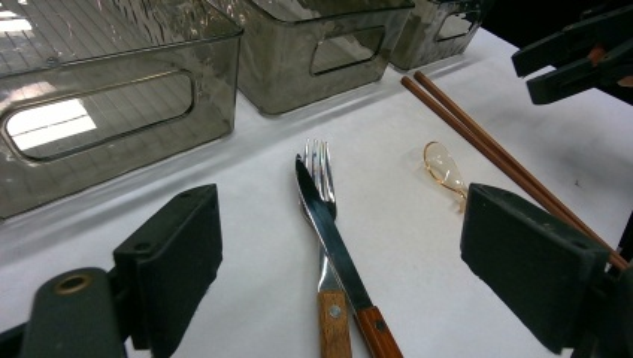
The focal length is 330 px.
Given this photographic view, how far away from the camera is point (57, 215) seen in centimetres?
16.6

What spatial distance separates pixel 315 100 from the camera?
0.278m

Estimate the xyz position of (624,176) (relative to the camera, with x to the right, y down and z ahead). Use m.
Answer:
(0.309, -0.003, 0.322)

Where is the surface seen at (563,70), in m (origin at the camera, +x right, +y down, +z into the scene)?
(0.185, -0.081, 0.240)

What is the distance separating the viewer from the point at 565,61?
0.290 metres

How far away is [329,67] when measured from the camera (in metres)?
0.264

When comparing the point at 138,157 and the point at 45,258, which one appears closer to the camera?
the point at 45,258

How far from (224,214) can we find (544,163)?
295 millimetres

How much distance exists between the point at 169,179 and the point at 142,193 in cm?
1.7

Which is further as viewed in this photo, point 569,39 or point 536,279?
point 569,39

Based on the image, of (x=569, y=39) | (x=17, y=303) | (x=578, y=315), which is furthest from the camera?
(x=569, y=39)

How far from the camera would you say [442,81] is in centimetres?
36.8

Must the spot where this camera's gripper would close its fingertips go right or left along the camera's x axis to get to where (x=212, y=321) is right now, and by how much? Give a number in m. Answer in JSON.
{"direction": "left", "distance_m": 0.058}

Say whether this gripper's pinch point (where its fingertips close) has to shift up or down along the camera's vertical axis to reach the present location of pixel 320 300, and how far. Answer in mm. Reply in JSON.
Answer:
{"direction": "down", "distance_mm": 52}

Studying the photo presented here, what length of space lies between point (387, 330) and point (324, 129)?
0.160 meters

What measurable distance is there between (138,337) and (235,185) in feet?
0.474

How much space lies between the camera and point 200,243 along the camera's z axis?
0.079 metres

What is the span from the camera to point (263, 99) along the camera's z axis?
246mm

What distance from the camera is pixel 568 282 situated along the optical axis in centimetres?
6.3

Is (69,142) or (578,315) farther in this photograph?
(69,142)

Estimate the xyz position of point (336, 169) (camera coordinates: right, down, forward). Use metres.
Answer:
(0.015, -0.007, 0.236)

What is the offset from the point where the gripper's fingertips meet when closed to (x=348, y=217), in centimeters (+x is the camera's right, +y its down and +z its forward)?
(1.1, 1.7, 9.6)

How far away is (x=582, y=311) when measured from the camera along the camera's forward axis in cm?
6.2

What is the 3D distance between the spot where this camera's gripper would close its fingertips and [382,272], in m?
0.093

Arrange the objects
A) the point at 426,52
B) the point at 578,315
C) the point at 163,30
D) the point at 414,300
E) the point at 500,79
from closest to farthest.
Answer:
the point at 578,315 < the point at 414,300 < the point at 163,30 < the point at 426,52 < the point at 500,79

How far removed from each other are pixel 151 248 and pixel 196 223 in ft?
0.049

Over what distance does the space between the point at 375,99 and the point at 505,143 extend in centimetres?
13.3
